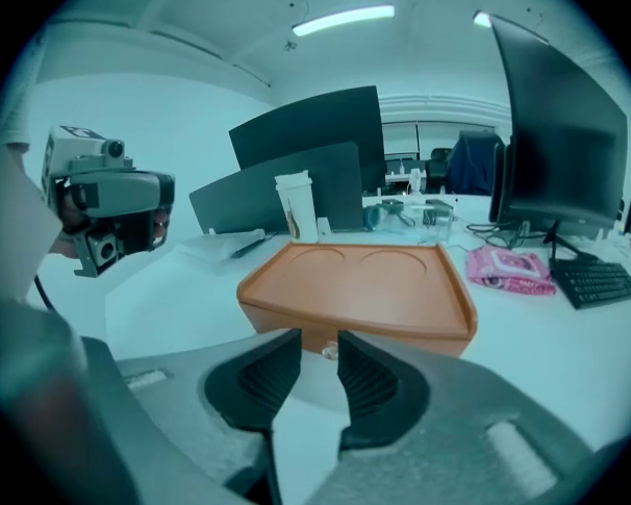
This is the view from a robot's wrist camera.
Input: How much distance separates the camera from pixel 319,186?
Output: 44.1 centimeters
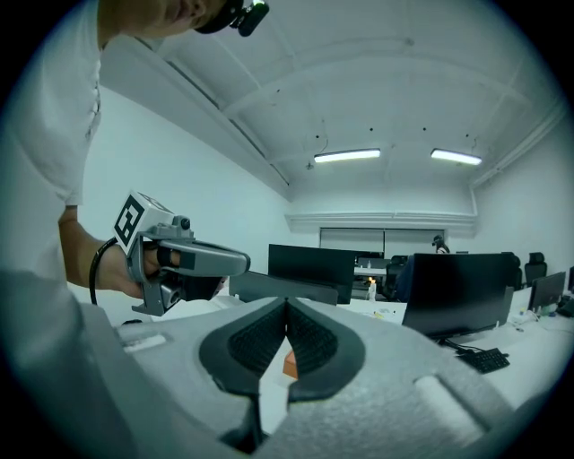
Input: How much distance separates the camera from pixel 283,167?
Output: 382.8 centimeters
